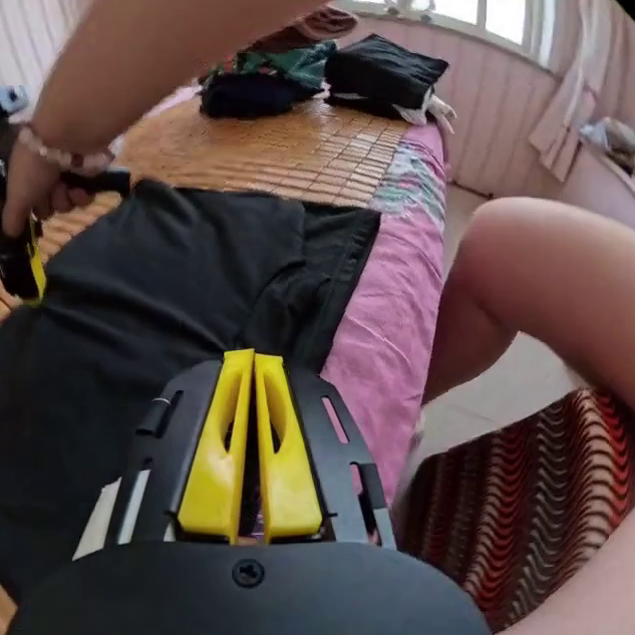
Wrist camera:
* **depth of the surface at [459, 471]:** 0.472 m
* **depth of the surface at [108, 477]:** 0.153 m
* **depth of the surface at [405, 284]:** 0.311 m
